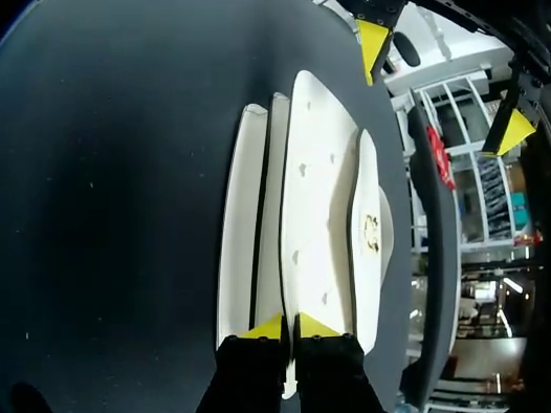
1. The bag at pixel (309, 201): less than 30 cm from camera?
yep
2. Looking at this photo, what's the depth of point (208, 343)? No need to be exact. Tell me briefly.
Roughly 12 cm from the viewpoint.
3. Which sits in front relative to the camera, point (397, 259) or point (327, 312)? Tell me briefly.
Closer: point (327, 312)
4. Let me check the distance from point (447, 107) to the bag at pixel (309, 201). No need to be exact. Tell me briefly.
Roughly 405 cm in a straight line.
